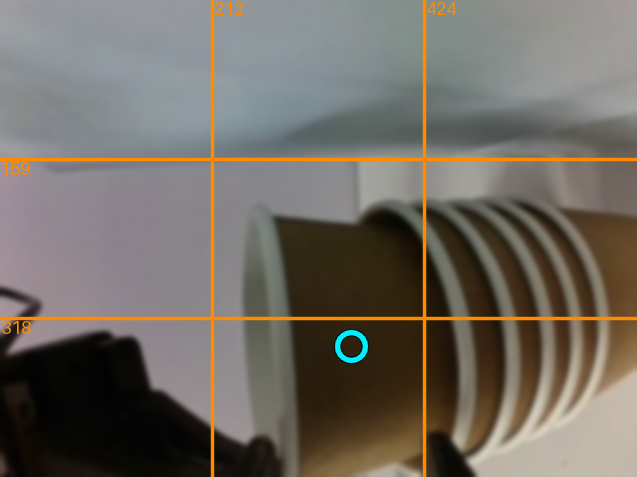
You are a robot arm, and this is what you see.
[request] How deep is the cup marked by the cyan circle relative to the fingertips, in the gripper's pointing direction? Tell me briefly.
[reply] The cup marked by the cyan circle is 0.5 inches ahead.
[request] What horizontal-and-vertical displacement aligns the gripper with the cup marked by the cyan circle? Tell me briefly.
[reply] 0.0 inches right and 0.9 inches up, roughly.
